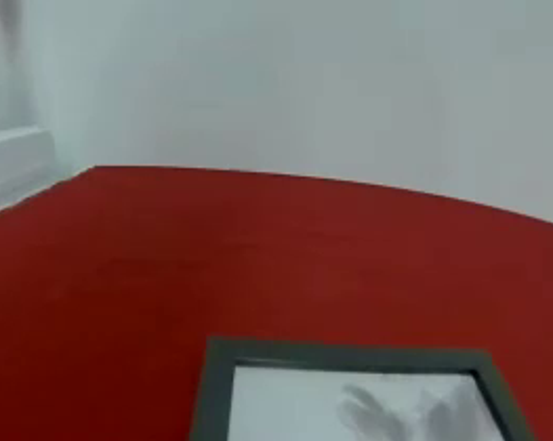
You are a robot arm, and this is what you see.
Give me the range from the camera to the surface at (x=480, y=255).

About 32.0 cm.

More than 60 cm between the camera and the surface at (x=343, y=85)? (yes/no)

No.

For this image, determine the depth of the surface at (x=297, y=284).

About 22.8 cm.

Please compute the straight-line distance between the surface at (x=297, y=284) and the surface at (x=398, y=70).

About 36.5 cm.

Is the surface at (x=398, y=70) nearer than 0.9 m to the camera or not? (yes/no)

Yes.

